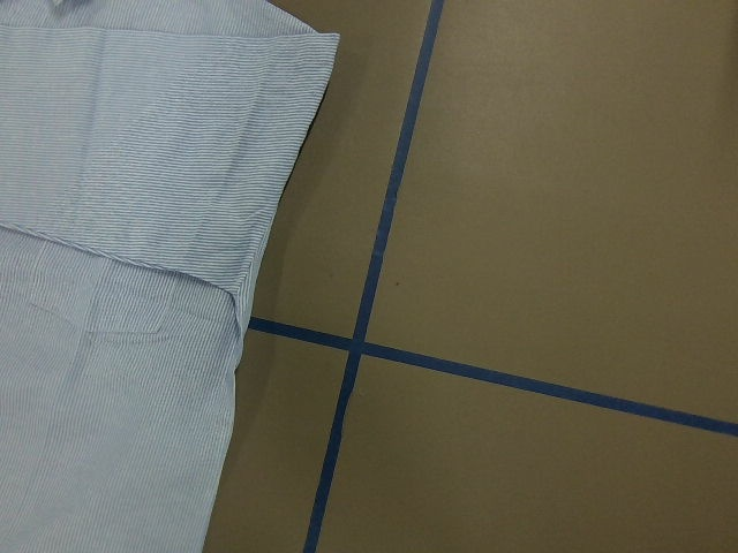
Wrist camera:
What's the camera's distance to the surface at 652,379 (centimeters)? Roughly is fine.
~43cm
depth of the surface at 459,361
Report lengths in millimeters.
~432mm
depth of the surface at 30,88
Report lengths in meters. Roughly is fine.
~0.44m
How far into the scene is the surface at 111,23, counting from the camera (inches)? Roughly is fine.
~18in
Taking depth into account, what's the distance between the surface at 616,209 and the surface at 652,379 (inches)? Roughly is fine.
~6in
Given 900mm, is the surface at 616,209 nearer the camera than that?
Yes
